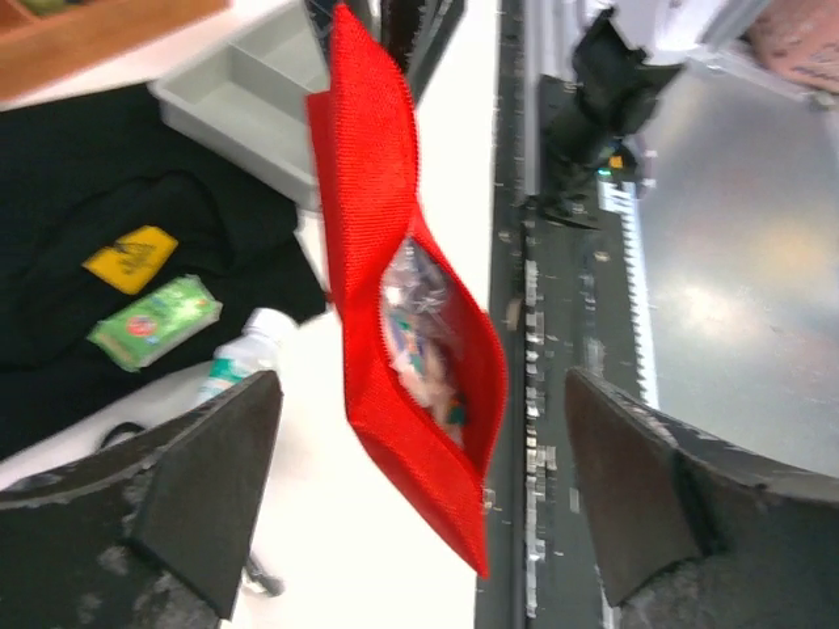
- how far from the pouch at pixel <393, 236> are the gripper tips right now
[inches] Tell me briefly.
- Around 1.7in, I'd say.
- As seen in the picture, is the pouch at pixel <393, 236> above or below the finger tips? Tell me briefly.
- In the picture, the pouch at pixel <393, 236> is above the finger tips.
